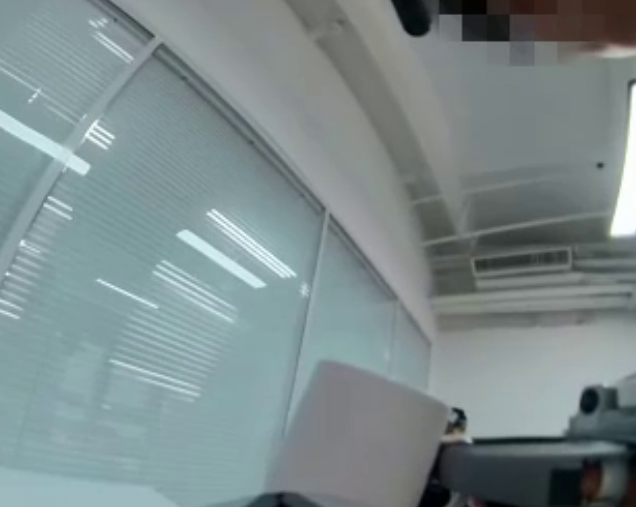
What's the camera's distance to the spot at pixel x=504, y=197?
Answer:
300.6 centimetres.
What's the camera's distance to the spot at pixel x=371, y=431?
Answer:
11.1 centimetres.
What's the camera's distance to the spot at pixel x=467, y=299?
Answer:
338.2 centimetres.
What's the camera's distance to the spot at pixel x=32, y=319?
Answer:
56.4 centimetres.
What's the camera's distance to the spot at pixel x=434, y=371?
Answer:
335.2 centimetres.
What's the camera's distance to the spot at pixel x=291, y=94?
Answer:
184.4 centimetres.
